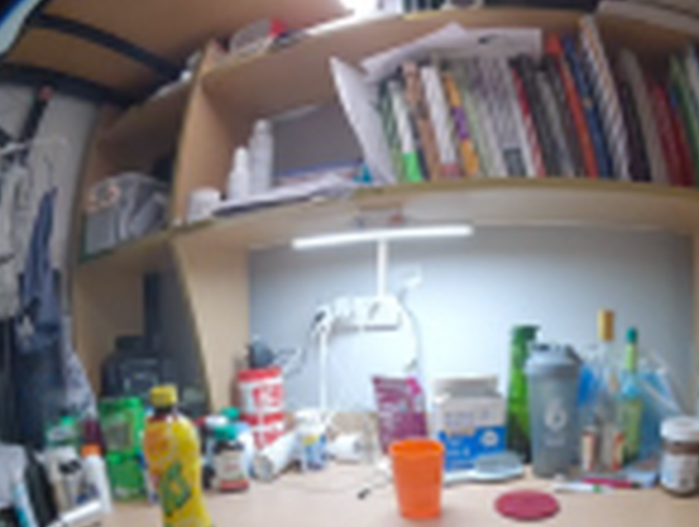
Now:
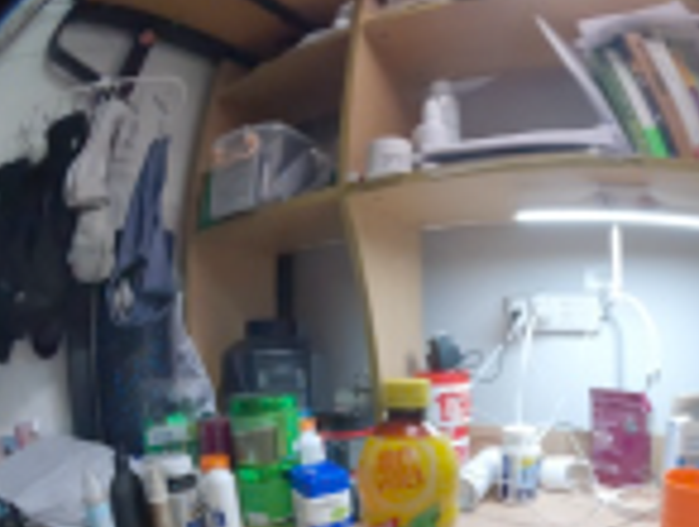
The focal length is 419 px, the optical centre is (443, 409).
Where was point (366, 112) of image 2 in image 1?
[197, 158]
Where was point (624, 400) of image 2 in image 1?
[398, 385]
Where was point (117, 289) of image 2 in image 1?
[21, 324]
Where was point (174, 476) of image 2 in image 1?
[64, 463]
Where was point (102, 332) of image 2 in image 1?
[13, 358]
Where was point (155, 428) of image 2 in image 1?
[53, 429]
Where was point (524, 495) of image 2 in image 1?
[309, 466]
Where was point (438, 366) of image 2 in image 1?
[253, 365]
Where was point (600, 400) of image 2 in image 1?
[381, 385]
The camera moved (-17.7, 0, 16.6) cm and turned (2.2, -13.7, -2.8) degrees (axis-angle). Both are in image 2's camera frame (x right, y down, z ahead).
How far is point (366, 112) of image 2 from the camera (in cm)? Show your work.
Match in image 1: (197, 158)
Lens distortion: too large to triangulate
Estimated depth ≈ 53.8 cm
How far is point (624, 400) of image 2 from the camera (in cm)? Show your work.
Match in image 1: (398, 385)
Lens distortion: too large to triangulate
Estimated depth ≈ 59.9 cm
